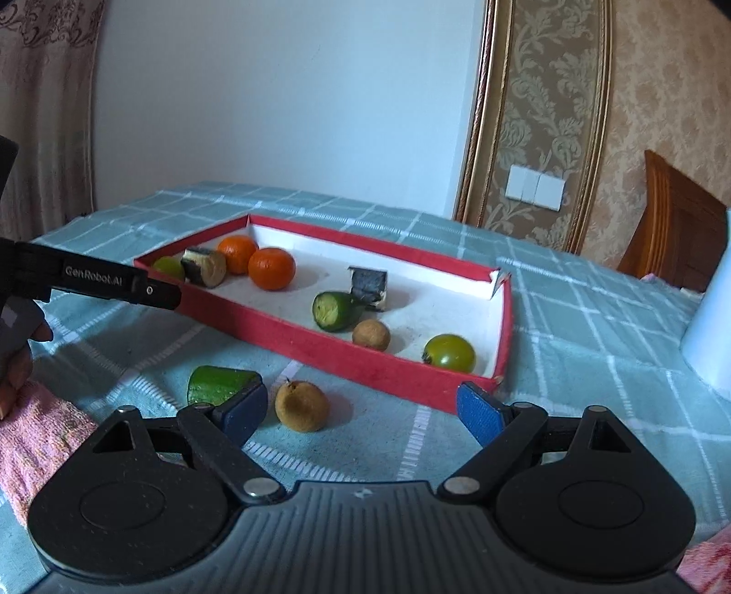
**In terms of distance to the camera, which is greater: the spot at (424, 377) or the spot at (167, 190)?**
The spot at (167, 190)

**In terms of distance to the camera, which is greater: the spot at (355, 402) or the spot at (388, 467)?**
The spot at (355, 402)

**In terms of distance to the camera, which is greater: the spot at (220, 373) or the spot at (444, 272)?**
The spot at (444, 272)

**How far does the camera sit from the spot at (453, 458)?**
17.2 cm

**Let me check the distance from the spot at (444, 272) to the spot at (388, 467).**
23.7 cm

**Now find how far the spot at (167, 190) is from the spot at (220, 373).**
69.5 cm

